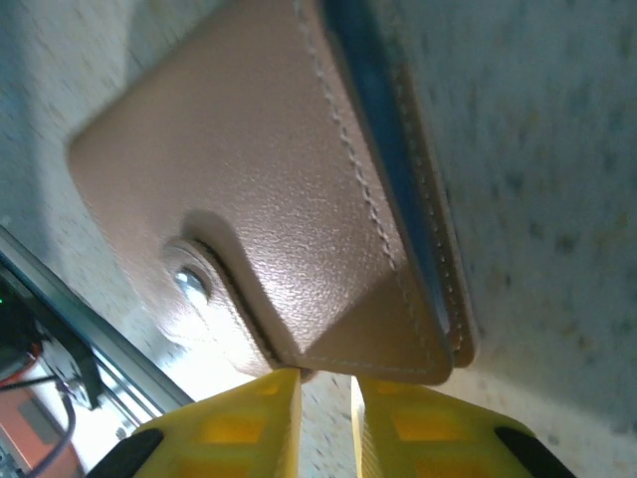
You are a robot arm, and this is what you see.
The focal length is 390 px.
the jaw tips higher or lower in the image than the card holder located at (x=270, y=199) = Lower.
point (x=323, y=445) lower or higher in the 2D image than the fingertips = Lower.
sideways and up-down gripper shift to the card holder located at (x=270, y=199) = Left: 11 mm, then up: 48 mm.
